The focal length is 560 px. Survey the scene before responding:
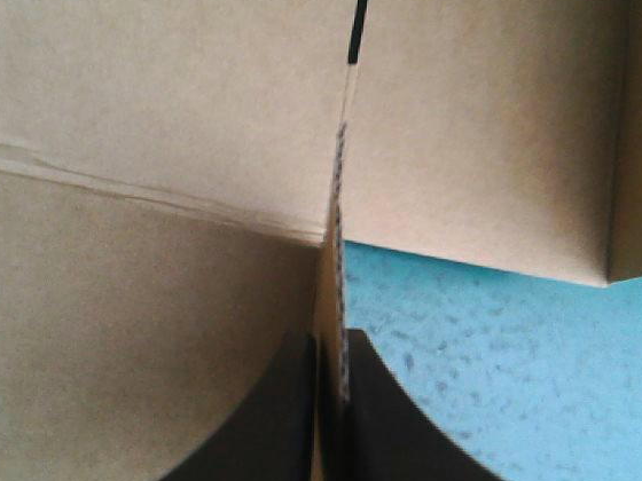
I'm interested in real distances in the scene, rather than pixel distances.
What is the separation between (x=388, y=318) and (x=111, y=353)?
93 millimetres

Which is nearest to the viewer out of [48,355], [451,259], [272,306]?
[48,355]

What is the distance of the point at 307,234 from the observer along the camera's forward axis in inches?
7.73

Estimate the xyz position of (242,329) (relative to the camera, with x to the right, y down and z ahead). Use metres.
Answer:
(-0.025, 0.029, 0.185)

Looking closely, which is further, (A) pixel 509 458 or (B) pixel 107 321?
(A) pixel 509 458

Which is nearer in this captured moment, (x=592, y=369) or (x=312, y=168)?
(x=312, y=168)

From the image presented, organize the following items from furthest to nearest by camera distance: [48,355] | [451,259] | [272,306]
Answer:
[451,259] > [272,306] > [48,355]

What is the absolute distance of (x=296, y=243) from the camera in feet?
0.638

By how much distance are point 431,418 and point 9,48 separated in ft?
0.604

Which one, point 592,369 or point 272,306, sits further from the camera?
point 592,369

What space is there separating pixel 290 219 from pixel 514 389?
11.1 cm

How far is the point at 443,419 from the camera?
0.690 feet

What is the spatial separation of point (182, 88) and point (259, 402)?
4.98 inches

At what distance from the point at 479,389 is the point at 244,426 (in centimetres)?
15.5

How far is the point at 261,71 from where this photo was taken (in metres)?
0.196

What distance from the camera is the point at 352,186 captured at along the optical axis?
0.204 m

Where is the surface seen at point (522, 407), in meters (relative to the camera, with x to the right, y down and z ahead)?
(0.078, 0.065, 0.224)

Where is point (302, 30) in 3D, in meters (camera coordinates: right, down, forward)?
(-0.007, -0.076, 0.202)

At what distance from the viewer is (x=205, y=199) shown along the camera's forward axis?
18.4cm

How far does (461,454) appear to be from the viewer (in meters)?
0.077

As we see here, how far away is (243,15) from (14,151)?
87 mm

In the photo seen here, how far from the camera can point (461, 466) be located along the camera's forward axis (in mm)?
73

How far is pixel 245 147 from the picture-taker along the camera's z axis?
19.1 cm
